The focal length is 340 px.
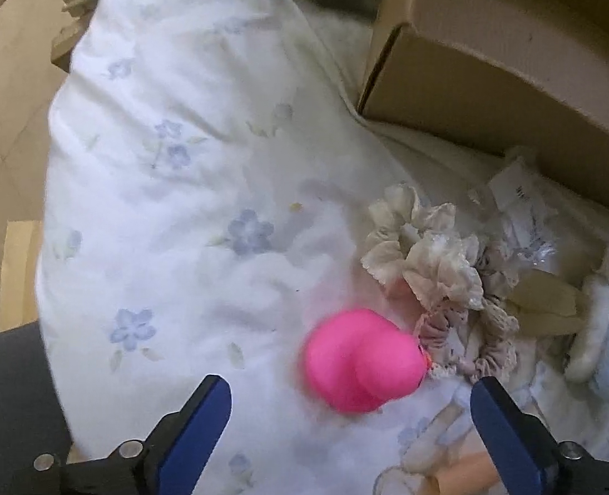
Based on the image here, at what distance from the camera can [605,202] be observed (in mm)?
164

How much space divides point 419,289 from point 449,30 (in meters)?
0.17

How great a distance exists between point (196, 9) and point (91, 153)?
0.377 feet

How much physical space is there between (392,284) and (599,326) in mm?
121

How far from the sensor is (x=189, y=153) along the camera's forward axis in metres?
0.17

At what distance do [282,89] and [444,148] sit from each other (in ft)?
0.30

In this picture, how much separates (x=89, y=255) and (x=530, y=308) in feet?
0.79

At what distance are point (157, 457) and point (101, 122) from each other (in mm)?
182

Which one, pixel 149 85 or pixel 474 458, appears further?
pixel 149 85

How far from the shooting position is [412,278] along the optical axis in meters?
0.14

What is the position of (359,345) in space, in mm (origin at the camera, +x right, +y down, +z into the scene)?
(21, 38, 128)

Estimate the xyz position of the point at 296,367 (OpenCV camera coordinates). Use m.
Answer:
(-0.005, 0.055, 0.151)

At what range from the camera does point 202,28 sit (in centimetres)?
17.8

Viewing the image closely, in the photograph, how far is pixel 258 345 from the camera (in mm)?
153

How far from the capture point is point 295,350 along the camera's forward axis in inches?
6.00

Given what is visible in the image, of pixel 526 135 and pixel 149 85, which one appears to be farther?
pixel 149 85

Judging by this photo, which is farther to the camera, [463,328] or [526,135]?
[463,328]

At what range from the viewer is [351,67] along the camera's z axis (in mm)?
179

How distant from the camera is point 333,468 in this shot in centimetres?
14.2

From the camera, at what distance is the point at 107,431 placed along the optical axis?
5.50 inches

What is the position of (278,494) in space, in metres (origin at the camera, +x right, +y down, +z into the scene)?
(-0.017, 0.121, 0.139)
